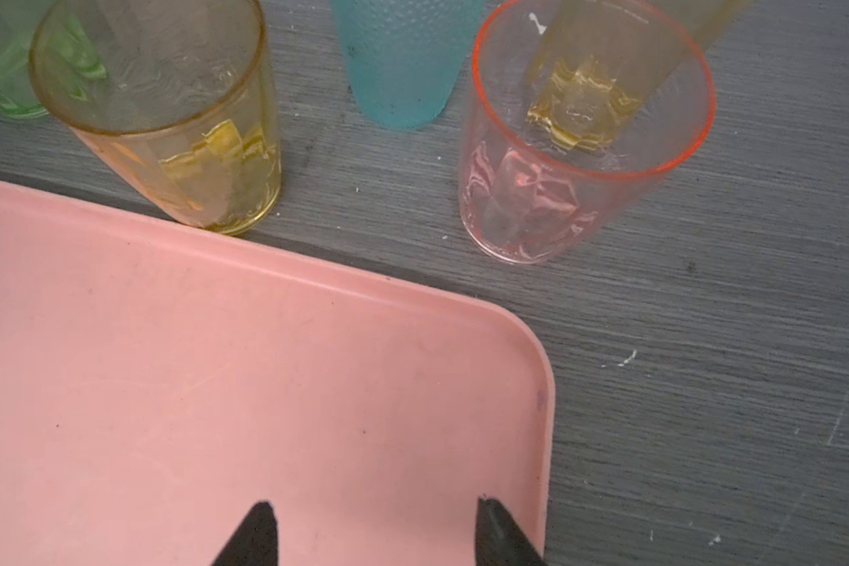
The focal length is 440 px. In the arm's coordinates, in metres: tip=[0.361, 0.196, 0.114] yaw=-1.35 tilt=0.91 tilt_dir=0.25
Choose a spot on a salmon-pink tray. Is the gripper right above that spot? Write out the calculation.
Salmon-pink tray: at (125, 373)
Where the gripper would land: (385, 505)
Offset right in the picture ≈ -0.118 m
Offset up in the picture ≈ 0.052 m
Picture right, in the arm's axes = (cos(yaw), sin(yaw)) = (cos(-1.35), sin(-1.35)) = (0.219, -0.976)
Picture up, in the arm's axes = (-sin(yaw), cos(yaw)) = (0.976, 0.219)
Move = offset right · picture right + offset up · picture up = -0.118 · (0.219, -0.976) + 0.052 · (0.976, 0.219) = (0.025, 0.127) m
New position = tip + move = (0.361, 0.196) + (0.025, 0.127) = (0.386, 0.323) m
Distance to move = √(0.025² + 0.127²) = 0.129 m
Lined up (within 0.02 m)? 0.129 ≥ 0.02, so no
